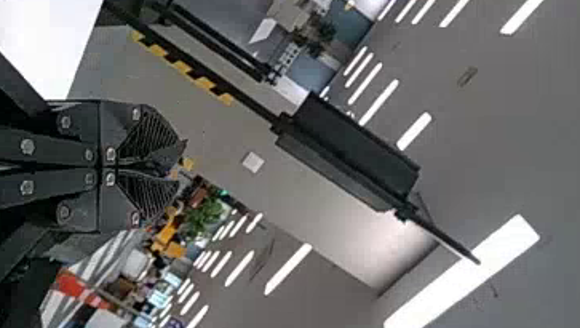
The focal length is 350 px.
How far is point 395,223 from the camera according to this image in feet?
8.45

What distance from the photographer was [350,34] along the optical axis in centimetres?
1017.8

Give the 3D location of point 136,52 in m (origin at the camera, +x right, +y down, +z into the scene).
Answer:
(-1.029, -0.751, 2.303)

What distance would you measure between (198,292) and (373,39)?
8.35 m

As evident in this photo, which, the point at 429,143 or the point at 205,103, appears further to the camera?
the point at 429,143

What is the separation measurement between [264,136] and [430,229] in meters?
1.24

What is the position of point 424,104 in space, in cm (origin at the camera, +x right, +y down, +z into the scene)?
(172.7, -76.2, 446.8)

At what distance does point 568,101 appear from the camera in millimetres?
2357

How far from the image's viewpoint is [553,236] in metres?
1.87

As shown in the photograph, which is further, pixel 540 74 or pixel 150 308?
pixel 150 308

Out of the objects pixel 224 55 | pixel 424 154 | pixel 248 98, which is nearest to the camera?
pixel 248 98

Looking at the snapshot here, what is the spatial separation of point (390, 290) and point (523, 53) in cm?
247.5

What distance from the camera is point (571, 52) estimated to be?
2.63m

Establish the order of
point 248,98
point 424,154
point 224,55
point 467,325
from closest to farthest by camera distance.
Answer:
point 248,98
point 467,325
point 224,55
point 424,154

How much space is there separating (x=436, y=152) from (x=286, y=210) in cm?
179.1

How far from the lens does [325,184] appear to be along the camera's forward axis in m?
2.52

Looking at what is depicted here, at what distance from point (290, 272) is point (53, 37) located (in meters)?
4.84

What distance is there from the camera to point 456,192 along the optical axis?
2849mm

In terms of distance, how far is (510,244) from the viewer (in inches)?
81.83

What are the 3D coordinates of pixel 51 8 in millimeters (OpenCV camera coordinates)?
(-301, -196, 431)

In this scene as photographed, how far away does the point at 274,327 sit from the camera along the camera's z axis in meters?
4.38

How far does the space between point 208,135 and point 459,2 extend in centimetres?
520.2

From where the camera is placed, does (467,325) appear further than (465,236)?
No
